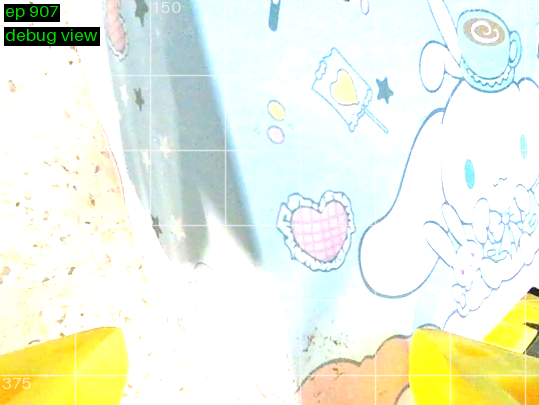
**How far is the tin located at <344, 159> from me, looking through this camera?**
Estimated at 81mm.

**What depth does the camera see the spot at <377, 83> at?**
The spot at <377, 83> sits about 87mm away.

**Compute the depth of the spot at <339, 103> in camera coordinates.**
Roughly 80mm.

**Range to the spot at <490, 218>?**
Roughly 117mm.

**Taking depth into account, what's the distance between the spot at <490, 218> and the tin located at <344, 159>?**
Estimated: 61mm.

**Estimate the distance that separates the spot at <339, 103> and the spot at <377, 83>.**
13mm or so.

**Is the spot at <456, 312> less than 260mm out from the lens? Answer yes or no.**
yes

